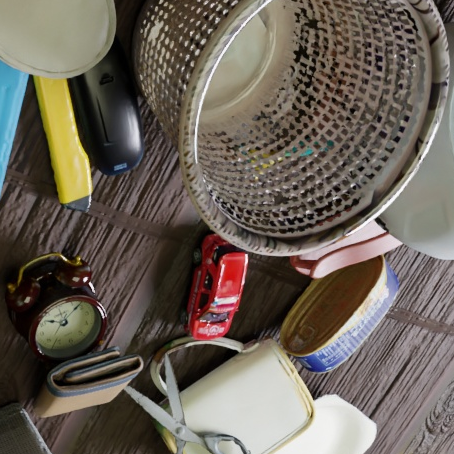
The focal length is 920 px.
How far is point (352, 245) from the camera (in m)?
0.92
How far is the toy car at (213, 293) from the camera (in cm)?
92.3
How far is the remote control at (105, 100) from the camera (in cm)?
77.4
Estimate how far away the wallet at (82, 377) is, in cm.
87.8
